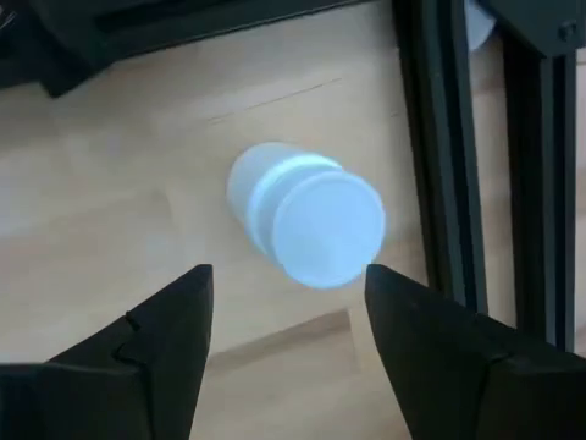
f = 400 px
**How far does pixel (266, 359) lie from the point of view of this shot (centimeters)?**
Roughly 20.1 centimeters from the viewpoint.

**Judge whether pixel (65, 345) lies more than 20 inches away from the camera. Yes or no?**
No.

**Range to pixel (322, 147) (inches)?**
7.1 inches from the camera.

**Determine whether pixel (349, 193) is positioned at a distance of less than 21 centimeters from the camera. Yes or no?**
Yes.

